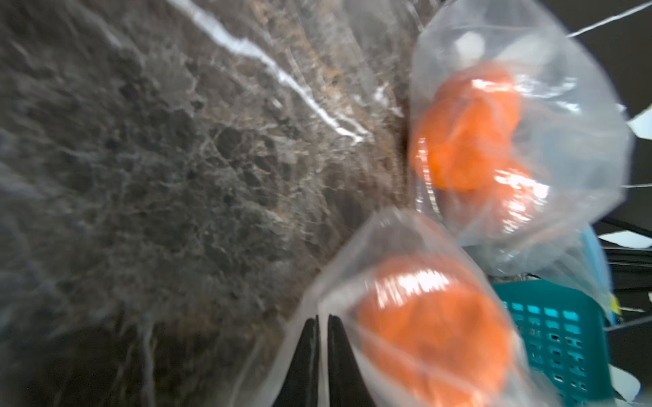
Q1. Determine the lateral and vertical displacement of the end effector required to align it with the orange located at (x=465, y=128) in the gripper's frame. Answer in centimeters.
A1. right by 10.5; up by 5.5

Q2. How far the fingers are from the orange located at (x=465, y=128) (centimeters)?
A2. 16.0

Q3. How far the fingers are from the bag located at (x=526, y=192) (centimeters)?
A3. 17.0

